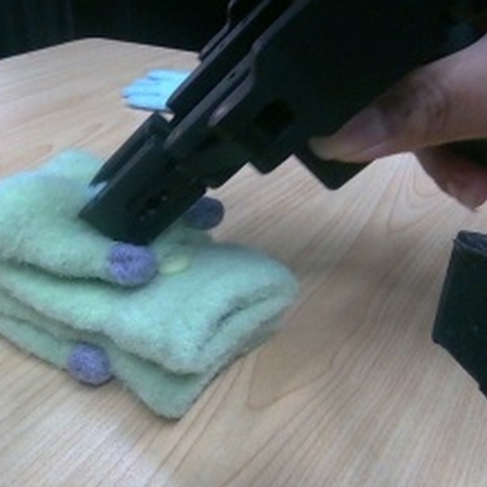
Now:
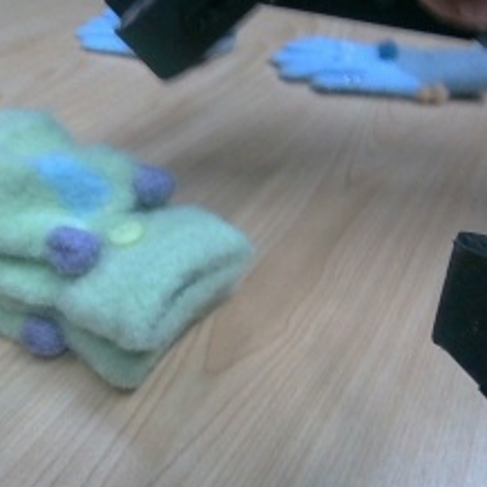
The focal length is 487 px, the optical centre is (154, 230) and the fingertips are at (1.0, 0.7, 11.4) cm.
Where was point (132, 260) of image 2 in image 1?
[180, 286]
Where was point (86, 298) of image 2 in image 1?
[134, 320]
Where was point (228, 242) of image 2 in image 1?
[273, 273]
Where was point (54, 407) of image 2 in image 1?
[98, 434]
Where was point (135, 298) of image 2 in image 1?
[182, 319]
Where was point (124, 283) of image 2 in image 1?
[172, 306]
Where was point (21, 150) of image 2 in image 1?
[79, 181]
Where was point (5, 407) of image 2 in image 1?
[50, 431]
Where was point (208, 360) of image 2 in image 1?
[252, 396]
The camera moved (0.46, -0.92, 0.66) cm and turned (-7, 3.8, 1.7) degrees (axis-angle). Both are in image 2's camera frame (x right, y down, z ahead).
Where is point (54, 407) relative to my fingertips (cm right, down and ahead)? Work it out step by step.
Same point in image 1: (98, 434)
Lens distortion: small
Without the rotation = (98, 434) rotated by (7, -3.8, -1.7) degrees = (73, 371)
Parallax in y = 371 - 407 = -36 px
Pixels from centre = 371 - 230 = 141 px
Depth = (focal length * move down - pixels from centre * move ahead) / parallax = (487 * (-0.92) - 141 * 0.66) / (-36) = (-448.04 - 93.06) / (-36) = -541.1 / (-36) = 15.0 cm
Right of the camera = (x - centre x) * depth / focal length = (54 - 154) * 15.0 / 487 = -3.1 cm
Down from the camera = (y - centre y) * depth / focal length = (407 - 230) * 15.0 / 487 = 5.5 cm
From the fingertips = (right, down, depth) - fingertips = (-3.1, 5.5, 15.0) - (1.0, 0.7, 11.4) = (-4.1, 4.8, 3.6) cm
Between the fingers? no
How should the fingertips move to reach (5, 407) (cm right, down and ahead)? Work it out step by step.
Same point in image 1: (50, 431)
Lens distortion: small
Without the rotation = (50, 431) rotated by (7, -3.8, -1.7) degrees = (26, 370)
Parallax in y = 370 - 407 = -37 px
Pixels from centre = 370 - 230 = 140 px
Depth = (focal length * move down - pixels from centre * move ahead) / parallax = (487 * (-0.92) - 140 * 0.66) / (-37) = (-448.04 - 92.4) / (-37) = -540.44 / (-37) = 14.6 cm
Right of the camera = (x - centre x) * depth / focal length = (5 - 154) * 14.6 / 487 = -4.5 cm
Down from the camera = (y - centre y) * depth / focal length = (407 - 230) * 14.6 / 487 = 5.3 cm
From the fingertips = (right, down, depth) - fingertips = (-4.5, 5.3, 14.6) - (1.0, 0.7, 11.4) = (-5.5, 4.6, 3.2) cm
Between the fingers? no
